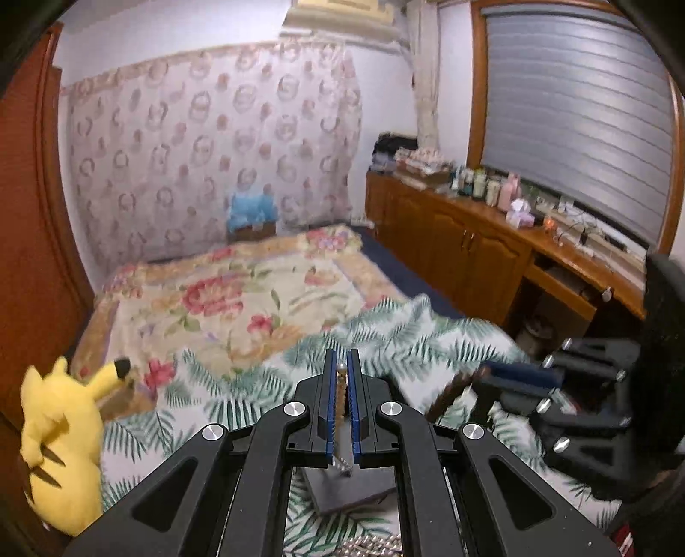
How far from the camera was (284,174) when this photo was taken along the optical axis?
182.6 centimetres

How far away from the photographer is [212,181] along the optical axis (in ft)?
5.316

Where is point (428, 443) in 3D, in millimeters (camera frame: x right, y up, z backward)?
(25, -43, -64)

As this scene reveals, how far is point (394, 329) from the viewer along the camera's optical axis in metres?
0.703

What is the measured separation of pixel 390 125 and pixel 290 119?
2.836 feet

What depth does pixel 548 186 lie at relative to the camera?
115.1 centimetres

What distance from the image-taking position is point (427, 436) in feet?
0.218

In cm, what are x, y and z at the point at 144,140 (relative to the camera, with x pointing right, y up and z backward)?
(-135.0, 103.4, -120.0)

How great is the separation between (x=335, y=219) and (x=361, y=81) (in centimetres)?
121.7

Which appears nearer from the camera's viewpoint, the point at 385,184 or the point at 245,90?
the point at 245,90

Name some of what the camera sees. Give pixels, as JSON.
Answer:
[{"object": "pale bead strand", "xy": [341, 399]}]

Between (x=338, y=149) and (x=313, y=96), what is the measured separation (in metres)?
0.480

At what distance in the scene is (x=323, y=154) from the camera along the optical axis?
6.031 feet

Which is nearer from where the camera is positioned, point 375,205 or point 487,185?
point 487,185

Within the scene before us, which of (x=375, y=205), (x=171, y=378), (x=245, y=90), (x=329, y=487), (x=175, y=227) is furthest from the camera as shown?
(x=375, y=205)

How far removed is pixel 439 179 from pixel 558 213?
82.0 cm

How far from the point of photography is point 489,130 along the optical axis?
1388 millimetres

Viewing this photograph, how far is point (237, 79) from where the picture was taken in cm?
128.0
